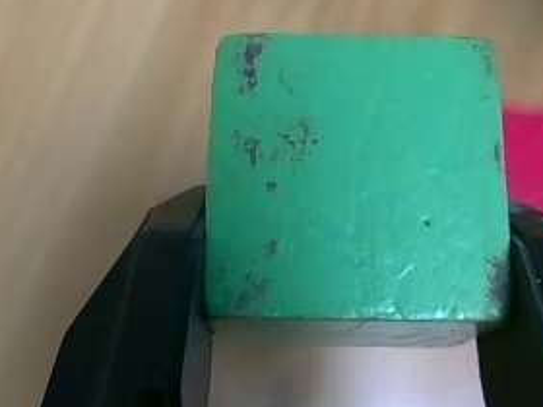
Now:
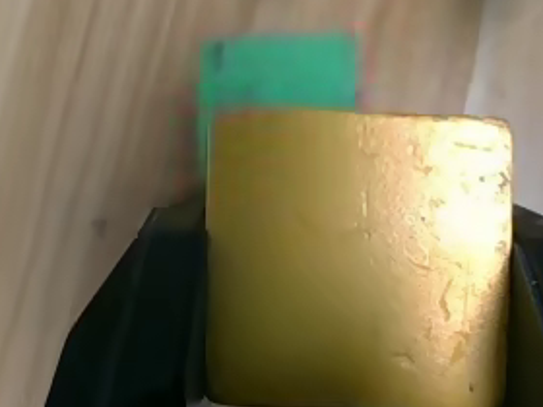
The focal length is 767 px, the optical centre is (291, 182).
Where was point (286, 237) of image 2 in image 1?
moved
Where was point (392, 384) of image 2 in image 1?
moved
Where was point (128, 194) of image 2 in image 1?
hidden
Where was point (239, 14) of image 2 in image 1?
hidden
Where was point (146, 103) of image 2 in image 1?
hidden
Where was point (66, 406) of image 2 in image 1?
on the gripper
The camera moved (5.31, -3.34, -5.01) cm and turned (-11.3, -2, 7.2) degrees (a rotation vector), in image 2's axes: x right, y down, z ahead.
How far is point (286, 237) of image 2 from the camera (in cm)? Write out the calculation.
Same point in image 1: it moved, so can't triangulate
Depth ~ 10.0 cm
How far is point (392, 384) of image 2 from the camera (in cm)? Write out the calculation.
Same point in image 1: it moved, so can't triangulate
Depth ~ 9.8 cm
